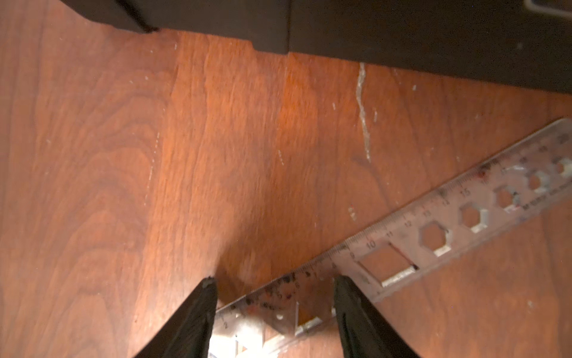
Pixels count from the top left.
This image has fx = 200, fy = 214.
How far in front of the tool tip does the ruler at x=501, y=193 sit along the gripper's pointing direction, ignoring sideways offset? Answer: 20 millimetres
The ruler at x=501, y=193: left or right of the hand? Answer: Right
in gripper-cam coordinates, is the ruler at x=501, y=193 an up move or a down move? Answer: Up
